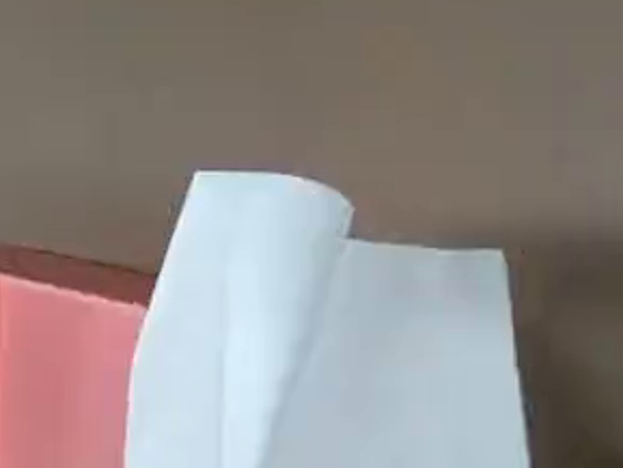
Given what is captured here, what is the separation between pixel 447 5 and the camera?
35.5 cm

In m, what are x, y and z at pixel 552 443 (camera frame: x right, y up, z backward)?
(0.097, -0.085, -0.332)

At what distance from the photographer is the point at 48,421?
48.7 cm

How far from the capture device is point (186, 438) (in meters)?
0.158

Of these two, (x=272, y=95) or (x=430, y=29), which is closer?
(x=430, y=29)

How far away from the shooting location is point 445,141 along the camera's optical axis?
1.167 feet

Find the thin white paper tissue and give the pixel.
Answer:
(391,464)

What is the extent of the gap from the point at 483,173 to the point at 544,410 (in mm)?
99

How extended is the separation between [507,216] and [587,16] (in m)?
0.079

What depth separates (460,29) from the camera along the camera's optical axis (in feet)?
1.156

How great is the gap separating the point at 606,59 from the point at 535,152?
0.041m

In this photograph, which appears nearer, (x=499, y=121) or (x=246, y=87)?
(x=499, y=121)

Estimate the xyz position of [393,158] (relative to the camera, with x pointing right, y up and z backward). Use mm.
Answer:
(35, 32, -368)

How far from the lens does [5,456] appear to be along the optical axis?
20.09 inches

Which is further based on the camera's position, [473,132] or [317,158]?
[317,158]

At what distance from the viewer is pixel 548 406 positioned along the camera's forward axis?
333mm

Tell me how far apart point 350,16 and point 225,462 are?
0.872ft

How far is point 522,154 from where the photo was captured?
1.111 feet
